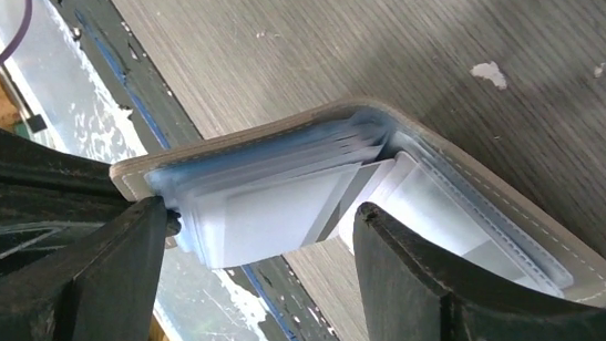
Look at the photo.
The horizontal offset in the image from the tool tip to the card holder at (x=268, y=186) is 3 millimeters right.
